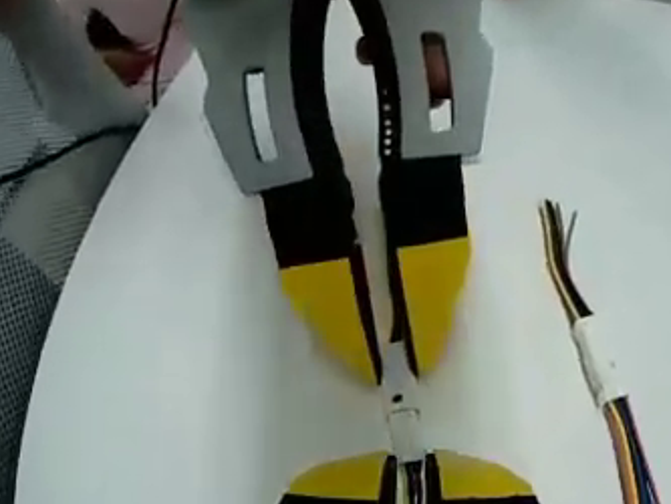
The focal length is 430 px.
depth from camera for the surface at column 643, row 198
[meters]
0.177 meters.
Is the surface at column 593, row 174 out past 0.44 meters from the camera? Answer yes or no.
No.
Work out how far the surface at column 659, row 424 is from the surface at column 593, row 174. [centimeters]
13.5 centimeters.
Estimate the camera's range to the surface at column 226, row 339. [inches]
6.5 inches.
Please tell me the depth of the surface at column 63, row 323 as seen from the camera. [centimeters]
18.5 centimeters.
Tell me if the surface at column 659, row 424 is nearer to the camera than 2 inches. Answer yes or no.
No.
